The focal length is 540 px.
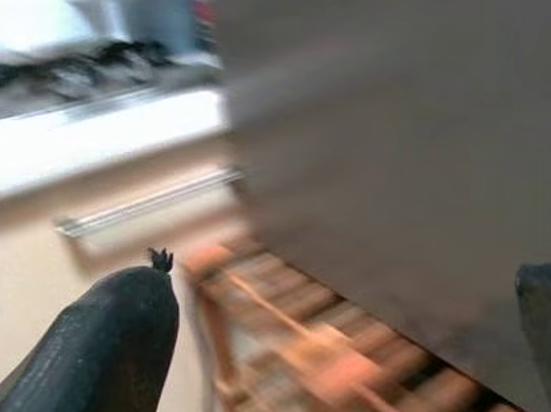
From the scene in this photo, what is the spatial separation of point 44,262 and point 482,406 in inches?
16.24

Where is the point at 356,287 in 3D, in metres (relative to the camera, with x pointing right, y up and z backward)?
(0.068, -0.069, -0.454)

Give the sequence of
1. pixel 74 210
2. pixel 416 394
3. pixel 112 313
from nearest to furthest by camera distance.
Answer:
pixel 112 313 < pixel 416 394 < pixel 74 210

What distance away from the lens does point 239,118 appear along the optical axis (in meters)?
0.53

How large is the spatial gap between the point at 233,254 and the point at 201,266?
37 millimetres

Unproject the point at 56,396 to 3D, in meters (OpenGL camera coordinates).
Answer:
(-0.025, -0.022, -0.061)

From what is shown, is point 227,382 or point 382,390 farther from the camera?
point 227,382

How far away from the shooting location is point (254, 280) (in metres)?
0.55

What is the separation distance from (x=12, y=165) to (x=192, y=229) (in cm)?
18.8

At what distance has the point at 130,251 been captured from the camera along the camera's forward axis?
57.3cm

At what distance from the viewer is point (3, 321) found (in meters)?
0.53

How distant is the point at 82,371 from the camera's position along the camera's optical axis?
0.214 ft

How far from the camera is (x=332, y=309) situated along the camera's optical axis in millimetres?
485

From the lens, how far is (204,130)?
568mm

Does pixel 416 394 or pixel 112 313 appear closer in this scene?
pixel 112 313

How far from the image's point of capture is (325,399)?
1.258ft

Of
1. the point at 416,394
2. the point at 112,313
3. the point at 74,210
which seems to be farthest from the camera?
the point at 74,210

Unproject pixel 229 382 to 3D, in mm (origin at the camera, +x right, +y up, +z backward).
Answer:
(-52, -198, -602)

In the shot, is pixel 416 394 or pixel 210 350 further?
pixel 210 350

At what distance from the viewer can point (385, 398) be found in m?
0.38

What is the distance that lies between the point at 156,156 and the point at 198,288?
145mm

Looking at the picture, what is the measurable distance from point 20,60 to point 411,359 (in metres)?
0.71

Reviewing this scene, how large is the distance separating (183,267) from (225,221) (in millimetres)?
70
